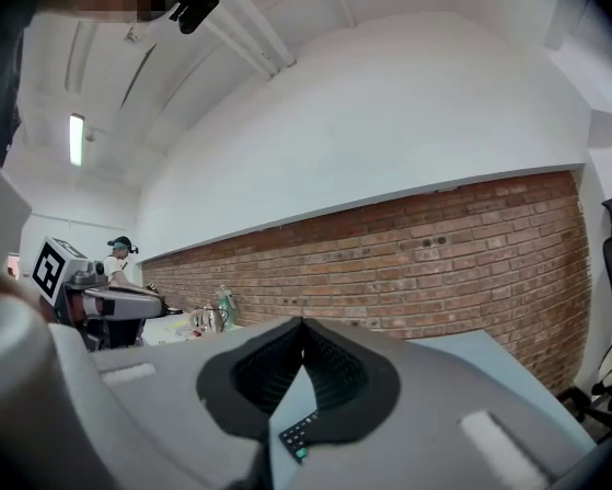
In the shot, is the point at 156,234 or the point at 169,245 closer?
the point at 169,245

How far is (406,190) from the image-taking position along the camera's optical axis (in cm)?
60.8

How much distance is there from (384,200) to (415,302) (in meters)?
0.484

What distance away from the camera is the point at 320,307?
86.8 cm

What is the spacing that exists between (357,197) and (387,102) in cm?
55.1

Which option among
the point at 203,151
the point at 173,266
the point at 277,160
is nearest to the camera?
the point at 277,160

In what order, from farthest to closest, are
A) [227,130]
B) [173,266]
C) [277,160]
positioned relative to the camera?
[173,266] > [227,130] > [277,160]

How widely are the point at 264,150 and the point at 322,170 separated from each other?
463 millimetres

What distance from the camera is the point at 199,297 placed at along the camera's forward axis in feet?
4.565

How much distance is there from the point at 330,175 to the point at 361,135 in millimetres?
258

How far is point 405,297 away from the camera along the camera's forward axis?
689 mm

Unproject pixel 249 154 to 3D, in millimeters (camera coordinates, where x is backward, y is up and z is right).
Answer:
(-1025, 626, -392)

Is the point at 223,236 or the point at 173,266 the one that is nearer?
the point at 223,236

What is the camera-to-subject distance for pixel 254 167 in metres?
0.985

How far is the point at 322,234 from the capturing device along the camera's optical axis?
0.894 m

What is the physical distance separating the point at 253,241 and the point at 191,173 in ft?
3.680

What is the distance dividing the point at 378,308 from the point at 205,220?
1.318 meters

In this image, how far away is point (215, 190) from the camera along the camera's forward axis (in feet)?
3.827

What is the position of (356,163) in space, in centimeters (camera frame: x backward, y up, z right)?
(-69.7, 36.8, 23.1)

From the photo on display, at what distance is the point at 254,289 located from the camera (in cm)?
107.9

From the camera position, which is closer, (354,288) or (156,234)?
(354,288)

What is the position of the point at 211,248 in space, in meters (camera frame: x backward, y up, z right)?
(-1.331, -0.033, -0.816)

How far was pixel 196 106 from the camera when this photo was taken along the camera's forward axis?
55.24 inches
